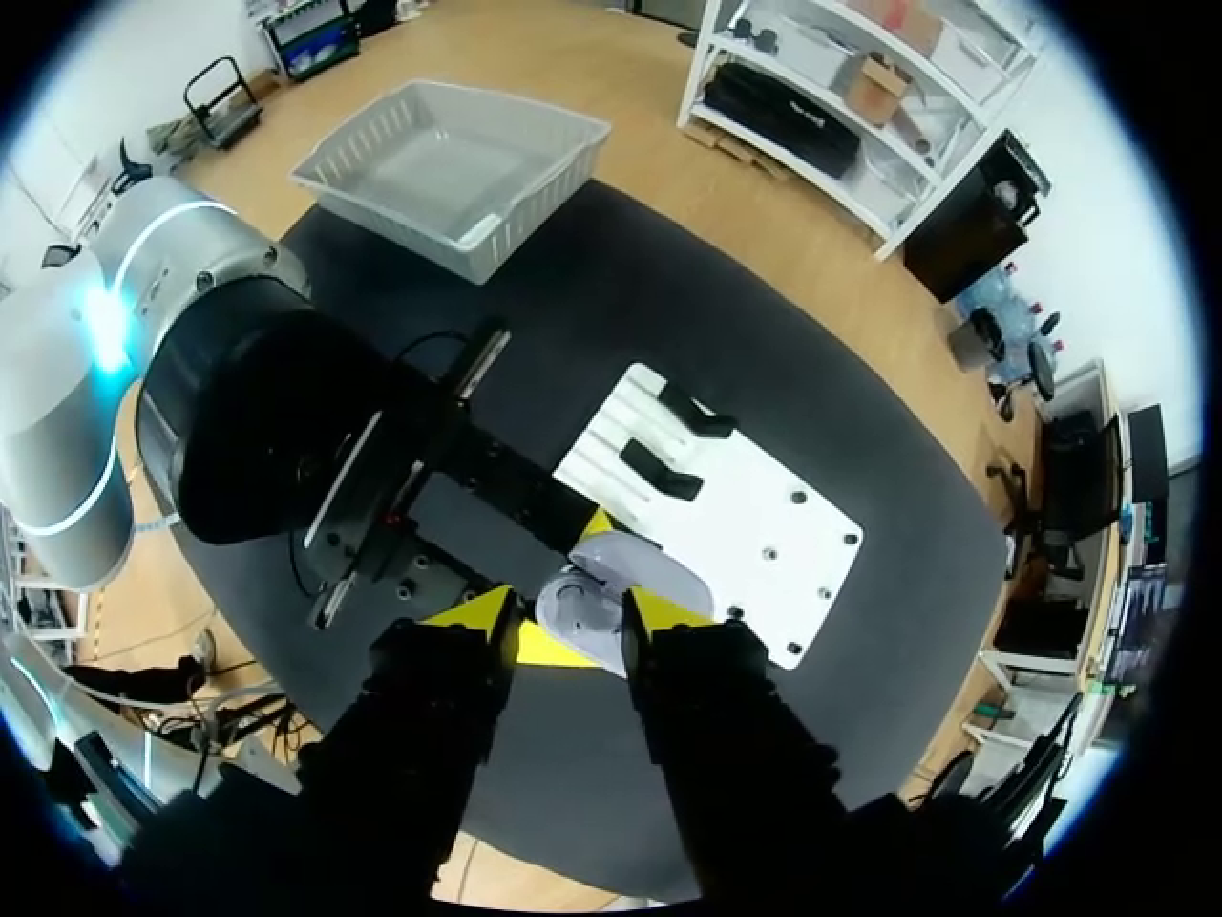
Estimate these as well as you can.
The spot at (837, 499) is 0.000 m above the table.
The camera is 0.338 m above the table.
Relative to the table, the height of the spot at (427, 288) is 0.000 m.
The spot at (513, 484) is 0.205 m above the table.
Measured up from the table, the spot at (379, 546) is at 0.207 m.
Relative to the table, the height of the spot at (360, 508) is 0.216 m.
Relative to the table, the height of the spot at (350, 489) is 0.218 m.
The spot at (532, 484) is 0.205 m above the table.
